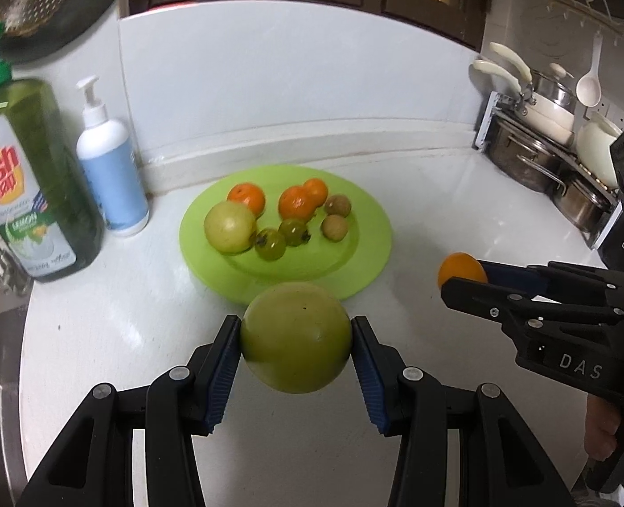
Input: What's the camera depth reading for the green plate near 366,256?
Output: 25.9 centimetres
Input: what depth is the large round green fruit near 296,336 at
Output: 9.3 centimetres
Input: how far is it the green plate near 366,256 to the large round green fruit near 296,336
Output: 17.7 centimetres
Input: Find which of the bench near 120,306 and the spot at 283,86 lies farther from the camera.
Output: the spot at 283,86
Input: Let me know the depth of the spot at 111,88.
Output: 21.3 centimetres
